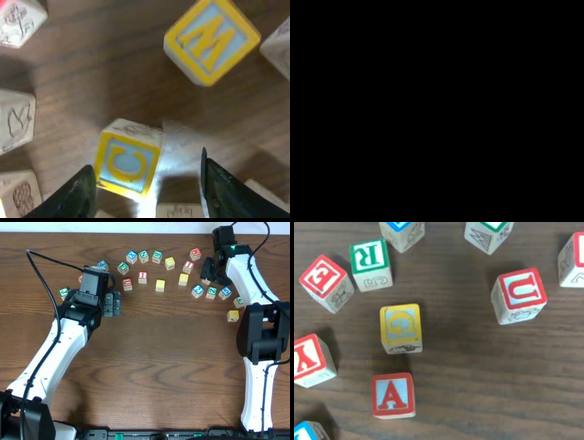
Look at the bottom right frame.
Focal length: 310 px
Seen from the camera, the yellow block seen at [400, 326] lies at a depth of 22.9 cm.
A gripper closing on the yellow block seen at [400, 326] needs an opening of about 3.0 cm.
